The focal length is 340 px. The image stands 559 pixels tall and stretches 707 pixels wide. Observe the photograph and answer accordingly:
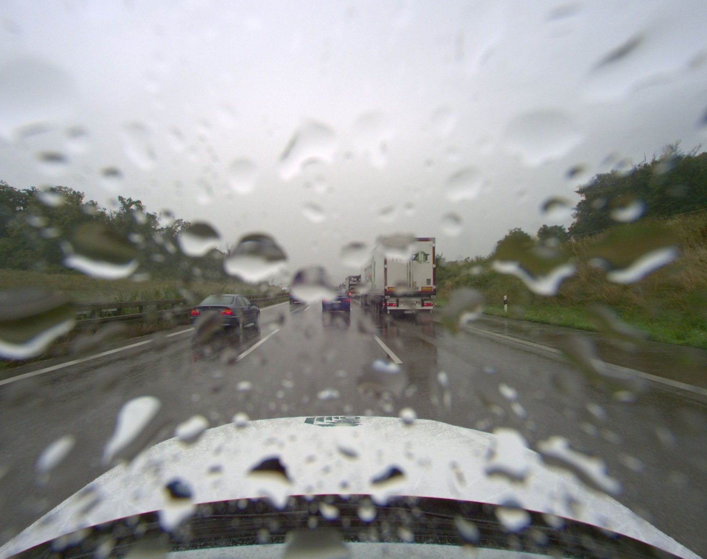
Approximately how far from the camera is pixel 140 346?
9363 mm

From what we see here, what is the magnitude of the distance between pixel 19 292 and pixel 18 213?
143 feet

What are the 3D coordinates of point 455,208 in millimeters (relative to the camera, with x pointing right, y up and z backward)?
(4843, 3373, -17107)

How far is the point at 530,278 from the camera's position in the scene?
2353 centimetres

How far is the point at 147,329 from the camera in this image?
11912 mm

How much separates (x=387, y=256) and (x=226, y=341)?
29.7 feet

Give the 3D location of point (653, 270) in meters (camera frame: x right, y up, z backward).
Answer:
(13.22, 0.36, -16.25)

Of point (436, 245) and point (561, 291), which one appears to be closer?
point (436, 245)

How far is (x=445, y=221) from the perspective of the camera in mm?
17115

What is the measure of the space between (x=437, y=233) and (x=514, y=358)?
10.8 m

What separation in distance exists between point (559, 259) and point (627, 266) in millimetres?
7753

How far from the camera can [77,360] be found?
7231mm

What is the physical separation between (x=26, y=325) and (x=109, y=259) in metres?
79.0

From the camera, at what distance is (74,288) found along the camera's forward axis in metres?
43.1

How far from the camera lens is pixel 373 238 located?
1726cm

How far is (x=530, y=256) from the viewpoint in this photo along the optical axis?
2981 centimetres

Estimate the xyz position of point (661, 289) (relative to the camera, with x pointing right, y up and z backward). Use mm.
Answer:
(12126, -422, -14508)

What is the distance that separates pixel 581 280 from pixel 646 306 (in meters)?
4.70

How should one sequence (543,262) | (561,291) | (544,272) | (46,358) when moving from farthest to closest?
(543,262), (544,272), (561,291), (46,358)

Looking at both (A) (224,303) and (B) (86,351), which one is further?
(A) (224,303)

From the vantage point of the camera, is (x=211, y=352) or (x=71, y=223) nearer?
(x=211, y=352)

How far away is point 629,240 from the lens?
829 inches

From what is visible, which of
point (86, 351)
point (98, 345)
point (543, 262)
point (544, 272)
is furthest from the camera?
point (543, 262)
